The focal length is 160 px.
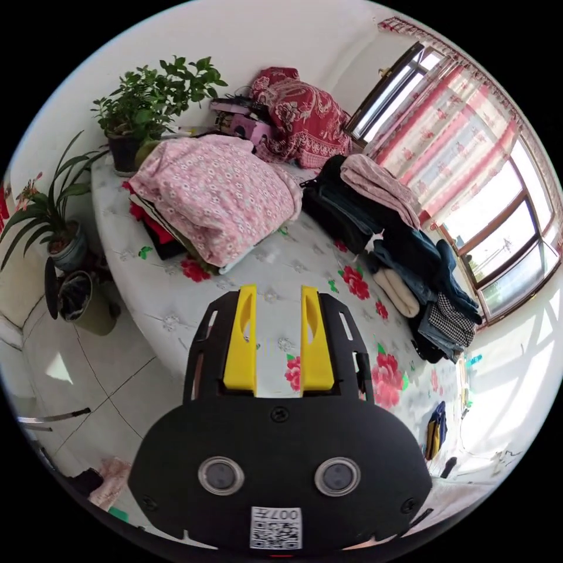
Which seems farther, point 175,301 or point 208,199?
point 175,301

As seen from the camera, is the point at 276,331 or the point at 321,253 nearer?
the point at 276,331

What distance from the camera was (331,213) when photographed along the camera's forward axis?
665 millimetres

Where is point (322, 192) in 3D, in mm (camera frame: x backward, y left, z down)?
(-654, -178, -419)

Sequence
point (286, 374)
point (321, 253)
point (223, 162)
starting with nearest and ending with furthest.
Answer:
point (223, 162)
point (286, 374)
point (321, 253)

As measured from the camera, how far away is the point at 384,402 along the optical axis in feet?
1.269

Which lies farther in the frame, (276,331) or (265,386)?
(276,331)

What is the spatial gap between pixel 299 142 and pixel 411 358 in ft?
4.619

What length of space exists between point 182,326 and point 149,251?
20.0 cm

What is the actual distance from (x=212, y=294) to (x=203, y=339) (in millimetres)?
292

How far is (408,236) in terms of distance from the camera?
1.698ft

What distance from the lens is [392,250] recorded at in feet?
1.928

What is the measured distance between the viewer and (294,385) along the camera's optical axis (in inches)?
12.74

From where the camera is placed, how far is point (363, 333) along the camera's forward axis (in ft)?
1.632

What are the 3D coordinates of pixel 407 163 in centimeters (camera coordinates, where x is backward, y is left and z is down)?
(-110.7, -128.4, -125.4)

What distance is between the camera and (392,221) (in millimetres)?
547

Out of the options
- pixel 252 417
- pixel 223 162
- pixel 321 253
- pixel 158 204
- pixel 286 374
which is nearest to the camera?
pixel 252 417

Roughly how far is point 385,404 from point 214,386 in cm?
58.5

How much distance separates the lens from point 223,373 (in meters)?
0.064

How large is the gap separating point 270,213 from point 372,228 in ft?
1.805

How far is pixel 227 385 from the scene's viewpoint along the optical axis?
0.196 ft

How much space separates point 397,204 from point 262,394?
723 mm

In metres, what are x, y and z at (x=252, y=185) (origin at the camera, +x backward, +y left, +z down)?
(-0.297, 0.062, -0.205)
